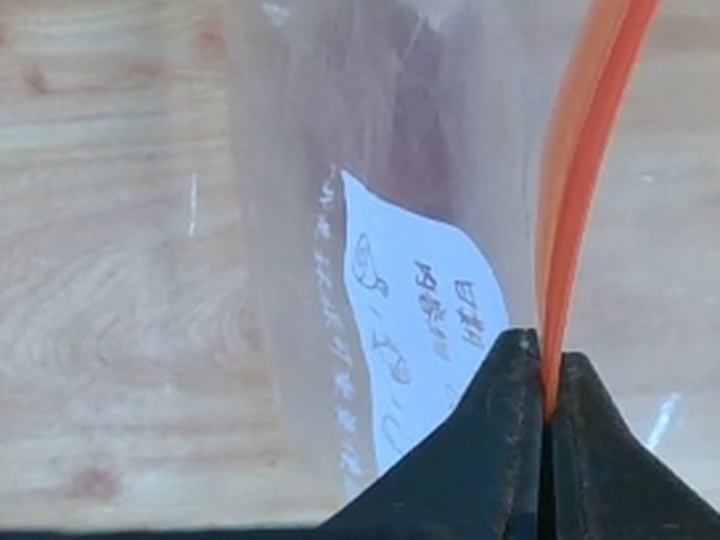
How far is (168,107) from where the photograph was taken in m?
0.383

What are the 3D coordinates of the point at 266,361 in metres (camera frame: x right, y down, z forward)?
(-0.033, 0.033, 0.390)

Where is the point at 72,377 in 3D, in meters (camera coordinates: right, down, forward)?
(-0.099, 0.037, 0.388)

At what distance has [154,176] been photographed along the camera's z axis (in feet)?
1.262

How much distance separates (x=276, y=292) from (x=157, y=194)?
0.178ft

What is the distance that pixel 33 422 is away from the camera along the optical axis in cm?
38.8

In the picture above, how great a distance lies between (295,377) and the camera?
39.0cm

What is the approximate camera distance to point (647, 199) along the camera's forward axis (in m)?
0.394

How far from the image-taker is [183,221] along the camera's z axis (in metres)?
0.386

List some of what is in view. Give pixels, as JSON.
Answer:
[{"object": "zipper", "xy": [615, 75]}]

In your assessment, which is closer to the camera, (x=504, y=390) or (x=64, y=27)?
(x=504, y=390)

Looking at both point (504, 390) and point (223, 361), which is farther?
point (223, 361)

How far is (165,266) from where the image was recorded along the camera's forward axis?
387 millimetres

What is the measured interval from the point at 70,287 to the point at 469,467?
0.309m

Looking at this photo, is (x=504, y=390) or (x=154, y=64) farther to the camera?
(x=154, y=64)

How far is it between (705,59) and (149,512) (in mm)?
270

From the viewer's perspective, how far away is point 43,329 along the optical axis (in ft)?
1.267
